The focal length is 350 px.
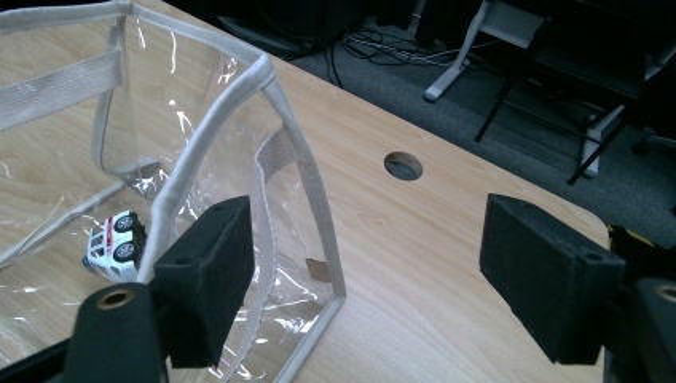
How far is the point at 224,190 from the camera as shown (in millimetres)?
359

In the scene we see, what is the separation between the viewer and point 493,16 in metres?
1.627

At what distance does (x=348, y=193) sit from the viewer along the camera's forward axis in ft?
1.257

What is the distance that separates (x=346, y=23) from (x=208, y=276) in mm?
1945

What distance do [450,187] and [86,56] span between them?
0.375 m

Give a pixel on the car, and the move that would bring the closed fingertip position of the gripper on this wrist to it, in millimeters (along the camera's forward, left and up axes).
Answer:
(117,243), offset (147, 175, -33)

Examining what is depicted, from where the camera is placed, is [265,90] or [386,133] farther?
[386,133]

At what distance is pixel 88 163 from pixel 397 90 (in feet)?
4.882

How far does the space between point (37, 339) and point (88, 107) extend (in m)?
0.269

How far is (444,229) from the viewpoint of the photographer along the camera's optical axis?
374 mm

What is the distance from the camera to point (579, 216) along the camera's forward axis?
1.380 feet

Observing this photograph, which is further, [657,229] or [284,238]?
[657,229]

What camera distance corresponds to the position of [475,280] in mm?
340

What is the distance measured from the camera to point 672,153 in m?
1.688

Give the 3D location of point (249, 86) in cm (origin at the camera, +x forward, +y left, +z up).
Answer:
(15.0, 3.8, 4.5)

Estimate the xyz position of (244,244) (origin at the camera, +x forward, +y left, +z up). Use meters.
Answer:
(0.090, 0.024, -0.014)

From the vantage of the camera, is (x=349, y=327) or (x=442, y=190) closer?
(x=349, y=327)

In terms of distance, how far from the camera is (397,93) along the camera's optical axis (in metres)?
1.643
